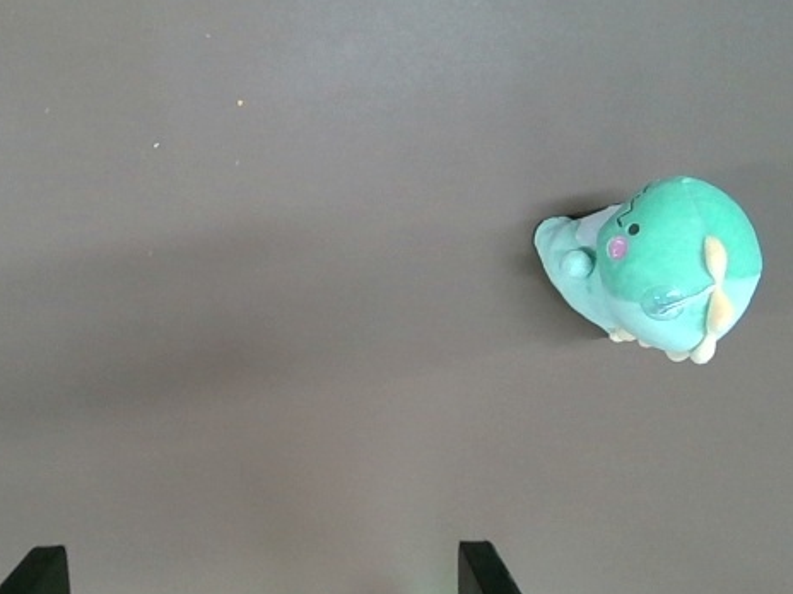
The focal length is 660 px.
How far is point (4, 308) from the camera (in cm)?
62.3
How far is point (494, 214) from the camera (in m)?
0.602
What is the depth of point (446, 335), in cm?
63.4
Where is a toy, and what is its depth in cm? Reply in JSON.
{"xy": [658, 268], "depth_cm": 44.5}
